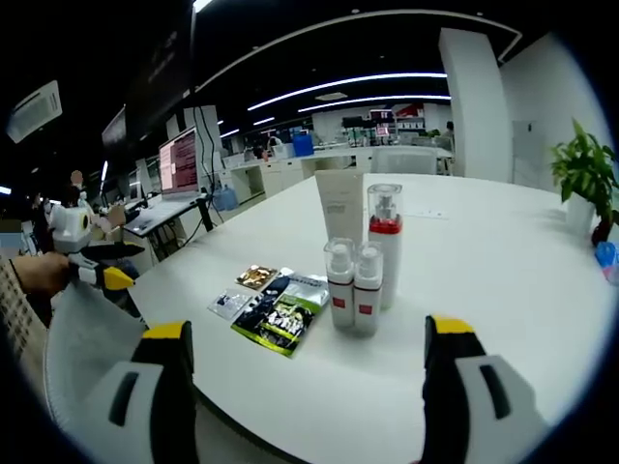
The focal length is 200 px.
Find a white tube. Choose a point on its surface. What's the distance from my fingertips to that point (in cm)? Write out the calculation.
Where the fingertips would meet: pixel (324, 313), depth ≈ 12.8 cm
White tube: pixel (340, 208), depth ≈ 23.6 cm
Ahead = object depth - fingertip depth = 23.6 - 12.8 = 10.8 cm
Right of the fingertips ≈ 2.8 cm
Down from the fingertips ≈ -8.2 cm
Total distance = √(ahead² + right² + down²) = √(10.8² + 2.8² + (-8.2)²) = 13.8 cm
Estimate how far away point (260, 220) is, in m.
0.662
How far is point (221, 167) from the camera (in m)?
3.612
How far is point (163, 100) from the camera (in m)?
0.392
